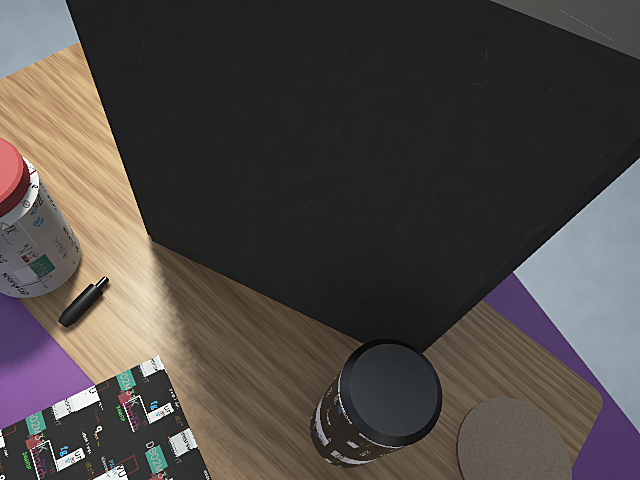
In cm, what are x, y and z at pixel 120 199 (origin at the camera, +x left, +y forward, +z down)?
(17.7, 42.1, -3.6)

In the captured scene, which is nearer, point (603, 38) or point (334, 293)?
point (603, 38)

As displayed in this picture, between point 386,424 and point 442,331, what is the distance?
4.31 inches

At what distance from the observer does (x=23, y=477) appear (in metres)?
0.30

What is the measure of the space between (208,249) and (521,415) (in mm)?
276

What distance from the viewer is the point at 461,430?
357 millimetres

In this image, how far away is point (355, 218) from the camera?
254 millimetres

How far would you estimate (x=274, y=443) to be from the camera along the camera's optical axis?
0.34 metres

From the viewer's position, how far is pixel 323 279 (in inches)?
12.82

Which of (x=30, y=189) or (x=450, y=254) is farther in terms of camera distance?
(x=30, y=189)

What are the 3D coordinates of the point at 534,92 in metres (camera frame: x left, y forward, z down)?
(-0.070, 0.156, -0.048)

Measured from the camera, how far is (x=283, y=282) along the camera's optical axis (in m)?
0.36

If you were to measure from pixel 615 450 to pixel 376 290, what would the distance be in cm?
24.4

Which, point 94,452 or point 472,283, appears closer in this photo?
point 472,283

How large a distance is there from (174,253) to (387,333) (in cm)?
19.0

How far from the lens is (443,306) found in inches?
11.28

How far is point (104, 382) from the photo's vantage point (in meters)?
0.33
